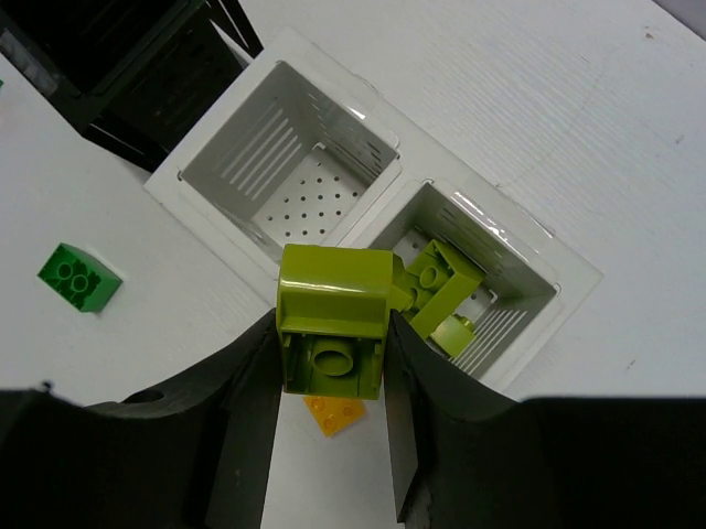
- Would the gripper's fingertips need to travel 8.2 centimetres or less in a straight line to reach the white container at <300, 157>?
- no
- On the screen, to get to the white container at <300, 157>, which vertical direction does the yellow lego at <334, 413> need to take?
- up
